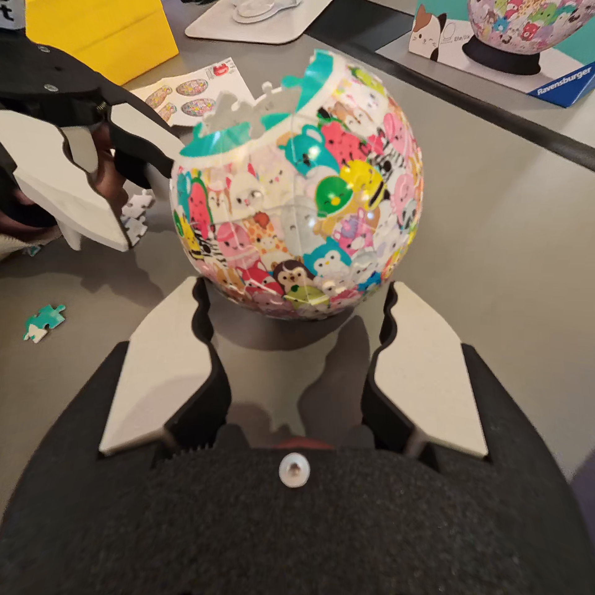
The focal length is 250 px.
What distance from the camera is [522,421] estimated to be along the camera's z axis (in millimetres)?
62

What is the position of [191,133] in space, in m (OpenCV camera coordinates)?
(-0.131, -0.204, 0.310)

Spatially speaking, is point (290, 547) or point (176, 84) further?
point (176, 84)

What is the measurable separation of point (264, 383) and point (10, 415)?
200 mm

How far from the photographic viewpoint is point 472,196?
0.692 ft

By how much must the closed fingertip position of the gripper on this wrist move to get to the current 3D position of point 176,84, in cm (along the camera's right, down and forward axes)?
(-17.5, -29.9, 21.9)

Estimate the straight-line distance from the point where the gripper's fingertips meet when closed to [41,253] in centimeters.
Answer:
29.3

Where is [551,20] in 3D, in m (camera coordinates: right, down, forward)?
(0.214, -0.232, 0.210)

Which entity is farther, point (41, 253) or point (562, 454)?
point (41, 253)

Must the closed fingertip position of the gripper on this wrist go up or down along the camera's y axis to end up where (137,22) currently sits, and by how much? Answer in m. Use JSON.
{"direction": "up", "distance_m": 0.377}

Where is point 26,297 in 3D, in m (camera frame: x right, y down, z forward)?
(-0.259, 0.000, 0.239)

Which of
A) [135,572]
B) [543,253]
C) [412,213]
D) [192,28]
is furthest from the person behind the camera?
[192,28]

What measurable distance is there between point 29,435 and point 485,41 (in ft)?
1.736

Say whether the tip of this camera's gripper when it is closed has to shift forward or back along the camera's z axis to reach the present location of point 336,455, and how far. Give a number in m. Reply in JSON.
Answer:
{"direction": "back", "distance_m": 0.092}

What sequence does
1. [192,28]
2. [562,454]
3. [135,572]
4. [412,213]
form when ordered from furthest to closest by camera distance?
[192,28], [562,454], [412,213], [135,572]

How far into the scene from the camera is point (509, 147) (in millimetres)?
226

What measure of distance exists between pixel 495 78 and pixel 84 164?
391 mm

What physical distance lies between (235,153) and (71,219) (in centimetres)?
10.2

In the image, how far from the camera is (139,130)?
168mm

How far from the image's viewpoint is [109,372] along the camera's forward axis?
0.238ft

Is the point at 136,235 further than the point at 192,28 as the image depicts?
No

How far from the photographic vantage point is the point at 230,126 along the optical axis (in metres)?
0.086

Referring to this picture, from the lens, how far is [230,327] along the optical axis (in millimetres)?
194

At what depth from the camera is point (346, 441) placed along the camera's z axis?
0.188 feet

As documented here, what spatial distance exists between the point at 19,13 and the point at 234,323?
0.734 ft

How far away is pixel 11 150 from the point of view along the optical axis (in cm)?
12.1

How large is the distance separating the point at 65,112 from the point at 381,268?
21.5 cm
